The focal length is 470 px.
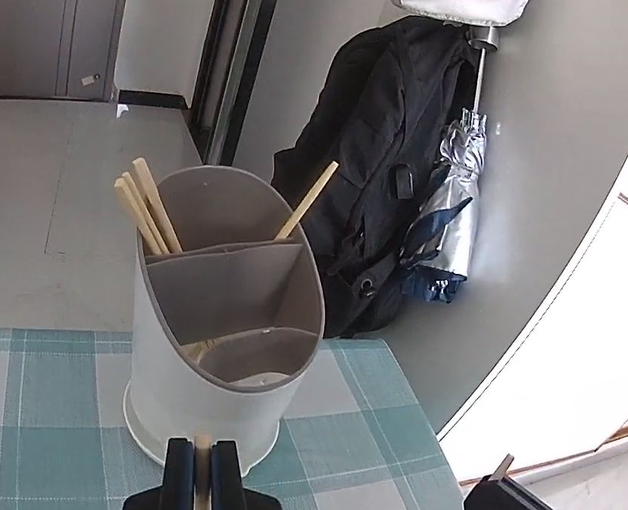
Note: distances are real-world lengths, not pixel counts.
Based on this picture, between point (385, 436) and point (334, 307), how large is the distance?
21.5cm

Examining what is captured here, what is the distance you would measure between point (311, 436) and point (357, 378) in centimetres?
9.1

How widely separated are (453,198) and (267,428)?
0.333 metres

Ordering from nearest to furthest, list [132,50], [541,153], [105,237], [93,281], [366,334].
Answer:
1. [541,153]
2. [366,334]
3. [93,281]
4. [105,237]
5. [132,50]

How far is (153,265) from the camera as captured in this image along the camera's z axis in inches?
9.13

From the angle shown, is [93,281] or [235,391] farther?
[93,281]

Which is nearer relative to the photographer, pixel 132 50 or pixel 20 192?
pixel 20 192

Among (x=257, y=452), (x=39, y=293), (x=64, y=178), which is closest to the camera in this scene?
(x=257, y=452)

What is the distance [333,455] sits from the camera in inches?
13.48

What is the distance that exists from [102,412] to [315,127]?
51.2 centimetres

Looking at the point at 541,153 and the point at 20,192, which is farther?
the point at 20,192

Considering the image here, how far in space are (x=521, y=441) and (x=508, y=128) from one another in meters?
0.515

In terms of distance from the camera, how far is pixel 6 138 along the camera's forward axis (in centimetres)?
153.3

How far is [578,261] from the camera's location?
0.432m

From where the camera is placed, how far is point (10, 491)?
0.707ft

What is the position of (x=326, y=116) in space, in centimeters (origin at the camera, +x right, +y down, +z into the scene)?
(2.5, -19.8, 65.4)

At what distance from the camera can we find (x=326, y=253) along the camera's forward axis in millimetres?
569

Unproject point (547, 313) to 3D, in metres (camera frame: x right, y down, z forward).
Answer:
(0.259, 0.050, 0.465)

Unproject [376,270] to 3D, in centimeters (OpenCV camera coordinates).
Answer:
(7.4, 1.7, 55.5)

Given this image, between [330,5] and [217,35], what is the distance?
1.249m

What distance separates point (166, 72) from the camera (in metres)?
2.229

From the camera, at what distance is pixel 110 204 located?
52.65 inches

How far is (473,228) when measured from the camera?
520mm
